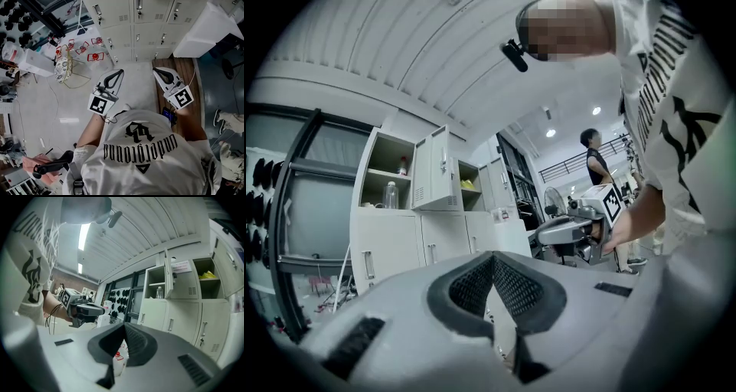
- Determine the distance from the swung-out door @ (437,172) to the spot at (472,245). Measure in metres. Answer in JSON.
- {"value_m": 0.502}
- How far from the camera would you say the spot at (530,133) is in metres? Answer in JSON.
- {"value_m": 5.121}
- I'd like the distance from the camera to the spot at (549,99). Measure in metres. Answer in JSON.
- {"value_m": 1.175}
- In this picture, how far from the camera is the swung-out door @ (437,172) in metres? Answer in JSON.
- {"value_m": 0.500}
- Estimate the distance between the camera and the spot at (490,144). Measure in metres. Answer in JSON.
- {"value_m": 2.589}
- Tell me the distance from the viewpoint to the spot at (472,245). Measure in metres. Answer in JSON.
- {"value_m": 0.718}
